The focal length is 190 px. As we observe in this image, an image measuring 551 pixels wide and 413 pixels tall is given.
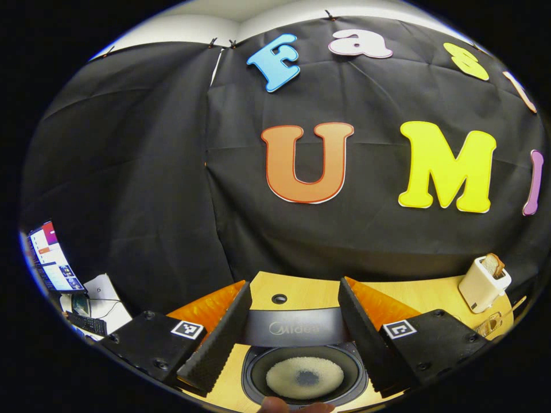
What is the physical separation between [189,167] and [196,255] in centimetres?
44.5

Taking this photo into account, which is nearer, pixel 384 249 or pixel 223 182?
pixel 384 249

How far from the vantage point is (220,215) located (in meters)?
0.790

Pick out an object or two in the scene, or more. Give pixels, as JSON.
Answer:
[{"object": "lit monitor", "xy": [53, 258]}, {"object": "toaster", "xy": [484, 283]}, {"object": "inner pot", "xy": [305, 377]}]

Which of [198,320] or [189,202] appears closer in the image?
[198,320]

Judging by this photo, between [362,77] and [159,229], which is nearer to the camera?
[362,77]

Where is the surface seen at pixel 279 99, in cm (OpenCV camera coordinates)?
(-0.1, -44.5, 56.1)

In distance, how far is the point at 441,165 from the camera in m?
0.326

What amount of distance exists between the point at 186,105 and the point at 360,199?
0.810 metres

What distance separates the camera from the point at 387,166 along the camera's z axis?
43.0 cm

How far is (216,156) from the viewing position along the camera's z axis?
71.4cm

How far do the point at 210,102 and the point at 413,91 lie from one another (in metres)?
0.791

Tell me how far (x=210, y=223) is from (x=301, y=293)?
0.515 meters

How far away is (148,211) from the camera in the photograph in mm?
607

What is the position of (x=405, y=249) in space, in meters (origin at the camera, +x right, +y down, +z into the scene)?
(0.406, 0.156, 0.453)

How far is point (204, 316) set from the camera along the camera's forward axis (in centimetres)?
8.6

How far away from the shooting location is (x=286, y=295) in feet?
1.933

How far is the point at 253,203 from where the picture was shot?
0.685m
